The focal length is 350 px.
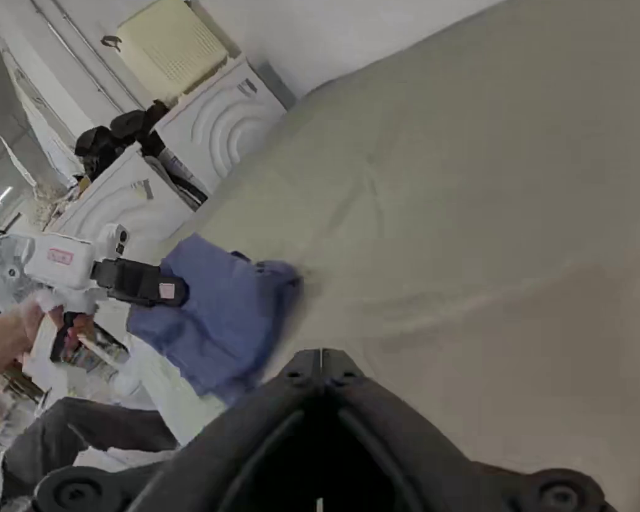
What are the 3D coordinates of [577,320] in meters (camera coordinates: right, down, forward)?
(0.155, 0.046, 0.176)

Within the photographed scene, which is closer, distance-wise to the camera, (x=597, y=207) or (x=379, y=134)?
(x=597, y=207)

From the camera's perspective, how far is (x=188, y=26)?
4.367 feet

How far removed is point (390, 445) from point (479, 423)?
154 mm

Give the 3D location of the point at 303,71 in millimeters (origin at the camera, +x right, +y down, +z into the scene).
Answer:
(-78, -836, 1450)

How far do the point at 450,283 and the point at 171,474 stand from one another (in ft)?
0.822

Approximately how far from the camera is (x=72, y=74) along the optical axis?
5.311 ft

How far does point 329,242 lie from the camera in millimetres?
437

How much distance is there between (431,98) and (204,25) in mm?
1406

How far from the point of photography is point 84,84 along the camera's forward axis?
1.677m

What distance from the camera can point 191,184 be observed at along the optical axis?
1.327m

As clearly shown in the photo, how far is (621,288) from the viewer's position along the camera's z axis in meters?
0.164

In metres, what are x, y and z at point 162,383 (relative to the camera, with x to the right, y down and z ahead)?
(-0.260, 0.222, 0.534)

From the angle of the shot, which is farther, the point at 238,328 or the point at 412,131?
the point at 412,131

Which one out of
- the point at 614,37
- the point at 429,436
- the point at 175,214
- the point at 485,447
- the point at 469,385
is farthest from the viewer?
the point at 175,214

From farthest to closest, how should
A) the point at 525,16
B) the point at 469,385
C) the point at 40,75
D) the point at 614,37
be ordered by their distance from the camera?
1. the point at 40,75
2. the point at 525,16
3. the point at 614,37
4. the point at 469,385

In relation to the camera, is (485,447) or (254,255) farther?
(254,255)

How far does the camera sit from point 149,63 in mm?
1273

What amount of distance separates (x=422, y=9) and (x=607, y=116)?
97.2 centimetres

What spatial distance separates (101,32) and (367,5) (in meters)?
1.804

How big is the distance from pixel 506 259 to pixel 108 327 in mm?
1234

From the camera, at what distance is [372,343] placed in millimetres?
283

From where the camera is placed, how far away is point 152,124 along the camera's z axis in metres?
1.250
